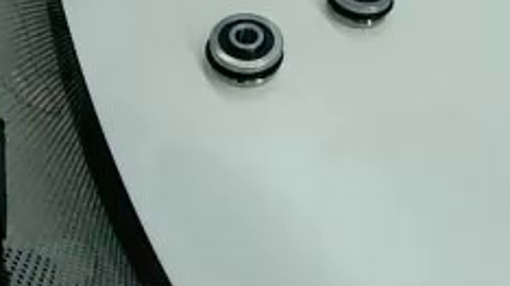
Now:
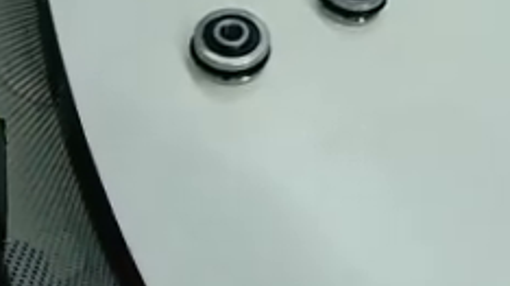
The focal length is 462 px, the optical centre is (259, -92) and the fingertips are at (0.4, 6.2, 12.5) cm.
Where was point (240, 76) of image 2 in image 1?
[255, 78]
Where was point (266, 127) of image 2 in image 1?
[279, 130]
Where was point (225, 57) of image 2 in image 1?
[240, 60]
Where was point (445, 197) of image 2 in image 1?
[452, 195]
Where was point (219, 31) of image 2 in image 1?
[234, 35]
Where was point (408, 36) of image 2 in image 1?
[414, 39]
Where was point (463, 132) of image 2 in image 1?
[467, 131]
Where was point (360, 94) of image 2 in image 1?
[370, 95]
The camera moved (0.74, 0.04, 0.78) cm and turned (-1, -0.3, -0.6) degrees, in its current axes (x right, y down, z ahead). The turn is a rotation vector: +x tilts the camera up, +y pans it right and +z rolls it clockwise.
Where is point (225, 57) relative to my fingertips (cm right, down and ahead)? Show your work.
In image 1: (240, 60)
Lens distortion: small
With the camera's turn undone = (240, 60) rotated by (1, 0.3, 0.6) degrees = (241, 51)
Shift in x = 241 - 225 = 16 px
Pixels from centre = 241 - 259 = -18 px
Depth = (focal length * move right - pixels from centre * move ahead) / shift = (462 * 0.74 - (-18) * 0.78) / 16 = (341.88 - (-14.04)) / 16 = 355.92 / 16 = 22.2 cm
Right of the camera ~ -1.7 cm
Down from the camera ~ 7.5 cm
Offset = (right, down, depth) - fingertips = (-1.7, 7.5, 22.2) - (0.4, 6.2, 12.5) = (-2.1, 1.3, 9.7) cm
Would closing now pinch that exact spot? no
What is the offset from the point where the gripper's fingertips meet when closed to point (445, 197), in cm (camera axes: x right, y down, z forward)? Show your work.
In image 1: (452, 195)
Lens distortion: too large to triangulate
Depth ~ 17.9 cm
Right of the camera ~ 9.0 cm
Down from the camera ~ 14.0 cm
Offset = (right, down, depth) - fingertips = (9.0, 14.0, 17.9) - (0.4, 6.2, 12.5) = (8.6, 7.8, 5.4) cm
Would closing now pinch that exact spot? no
